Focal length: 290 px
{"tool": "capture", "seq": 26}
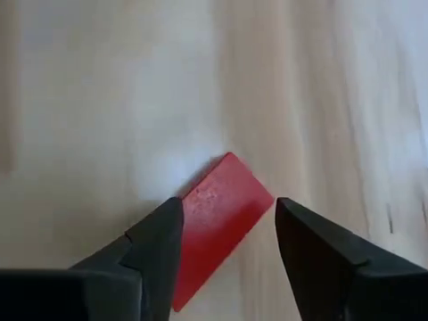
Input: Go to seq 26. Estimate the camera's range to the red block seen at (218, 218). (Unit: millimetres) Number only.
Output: 120
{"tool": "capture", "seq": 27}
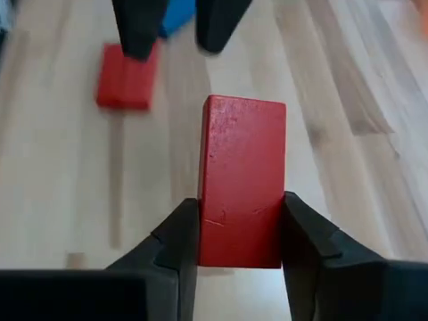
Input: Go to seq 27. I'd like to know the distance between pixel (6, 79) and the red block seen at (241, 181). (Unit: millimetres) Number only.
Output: 325
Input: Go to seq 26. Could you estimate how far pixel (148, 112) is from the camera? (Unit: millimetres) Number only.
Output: 130
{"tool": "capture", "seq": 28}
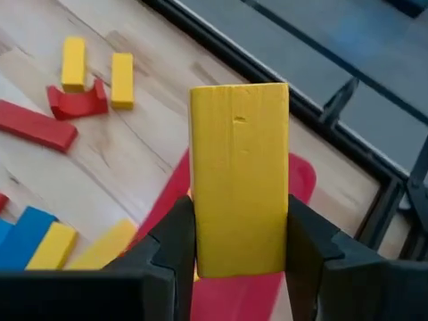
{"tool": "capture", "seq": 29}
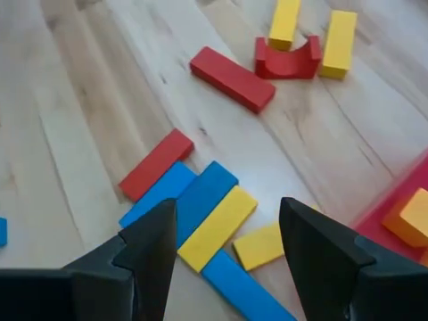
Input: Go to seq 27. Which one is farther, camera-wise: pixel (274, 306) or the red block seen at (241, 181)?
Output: pixel (274, 306)
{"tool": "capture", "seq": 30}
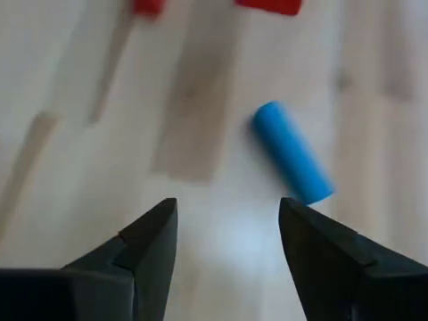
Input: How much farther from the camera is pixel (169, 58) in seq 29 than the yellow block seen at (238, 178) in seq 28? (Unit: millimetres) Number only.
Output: 236
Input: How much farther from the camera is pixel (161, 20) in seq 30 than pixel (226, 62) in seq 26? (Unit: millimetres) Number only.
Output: 96
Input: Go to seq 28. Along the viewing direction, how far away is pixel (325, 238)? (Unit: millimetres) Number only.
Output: 74
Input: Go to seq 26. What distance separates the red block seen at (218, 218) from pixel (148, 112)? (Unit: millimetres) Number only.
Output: 57
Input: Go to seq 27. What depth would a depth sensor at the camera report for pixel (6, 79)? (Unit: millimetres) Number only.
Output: 303
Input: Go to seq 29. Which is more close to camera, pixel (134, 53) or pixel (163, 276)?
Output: pixel (163, 276)
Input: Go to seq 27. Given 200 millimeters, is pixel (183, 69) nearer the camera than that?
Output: no
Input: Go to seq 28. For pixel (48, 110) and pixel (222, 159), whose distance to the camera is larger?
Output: pixel (48, 110)
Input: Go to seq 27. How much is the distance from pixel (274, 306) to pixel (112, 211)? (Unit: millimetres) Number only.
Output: 150
